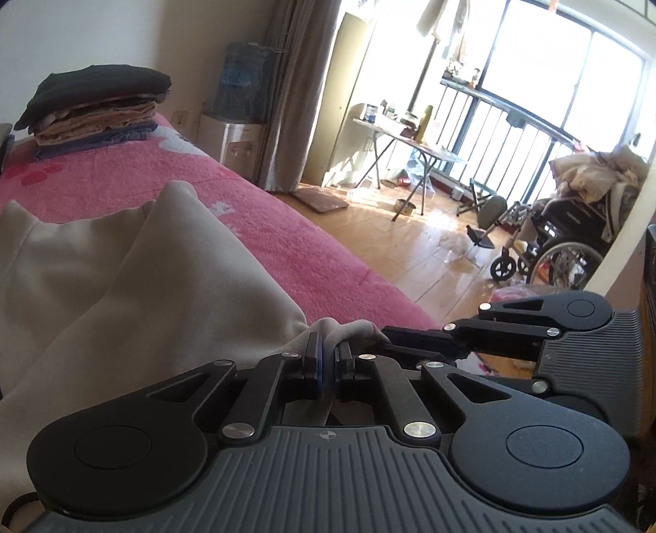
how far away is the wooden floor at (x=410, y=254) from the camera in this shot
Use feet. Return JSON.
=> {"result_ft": 4.9}
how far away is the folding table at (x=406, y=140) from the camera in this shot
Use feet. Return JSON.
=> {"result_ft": 5.0}
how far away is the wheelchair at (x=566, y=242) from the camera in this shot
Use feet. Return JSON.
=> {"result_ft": 3.7}
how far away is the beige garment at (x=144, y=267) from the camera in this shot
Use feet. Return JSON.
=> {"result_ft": 0.5}
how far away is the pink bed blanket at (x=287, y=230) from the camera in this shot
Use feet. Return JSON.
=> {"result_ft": 1.0}
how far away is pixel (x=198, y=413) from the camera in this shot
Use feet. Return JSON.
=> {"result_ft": 0.2}
